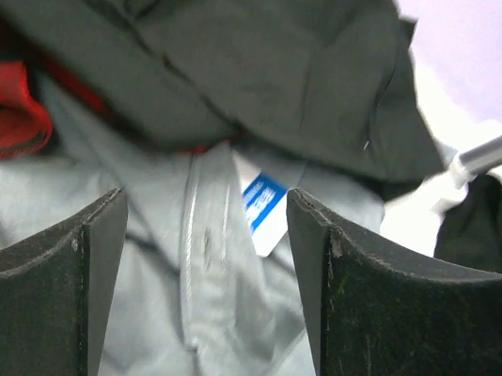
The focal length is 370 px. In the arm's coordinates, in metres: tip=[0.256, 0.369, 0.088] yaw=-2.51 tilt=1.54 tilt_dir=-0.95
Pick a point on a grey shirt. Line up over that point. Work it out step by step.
Grey shirt: pixel (203, 247)
Going straight down, the gripper lands at: (154, 257)
Gap right in the picture ≈ 0.022 m
Gap up in the picture ≈ 0.003 m
Picture right, in the arm's axes = (cos(yaw), sin(yaw)) = (cos(-2.51), sin(-2.51)) = (-0.807, -0.590)
Picture up, in the arm's axes = (-sin(yaw), cos(yaw)) = (0.590, -0.807)
Move = gap right · picture right + gap up · picture up = 0.022 · (-0.807, -0.590) + 0.003 · (0.590, -0.807) = (-0.016, -0.015) m
New position = tip + move = (0.256, 0.369) + (-0.016, -0.015) = (0.240, 0.354) m
Length of the move = √((-0.016)² + (-0.015)²) = 0.022 m
Already lined up (within 0.02 m)? 0.022 ≥ 0.02, so no
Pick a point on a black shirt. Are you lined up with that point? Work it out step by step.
Black shirt: pixel (259, 50)
Going straight down, the gripper lands at: (154, 257)
Gap right in the picture ≈ 0.035 m
Gap up in the picture ≈ 0.112 m
Picture right, in the arm's axes = (cos(yaw), sin(yaw)) = (cos(-2.51), sin(-2.51)) = (-0.807, -0.590)
Picture up, in the arm's axes = (-sin(yaw), cos(yaw)) = (0.590, -0.807)
Move = gap right · picture right + gap up · picture up = 0.035 · (-0.807, -0.590) + 0.112 · (0.590, -0.807) = (0.038, -0.111) m
New position = tip + move = (0.256, 0.369) + (0.038, -0.111) = (0.294, 0.258) m
Length of the move = √(0.038² + (-0.111)²) = 0.117 m
Lined up (within 0.02 m)? 0.117 ≥ 0.02, so no
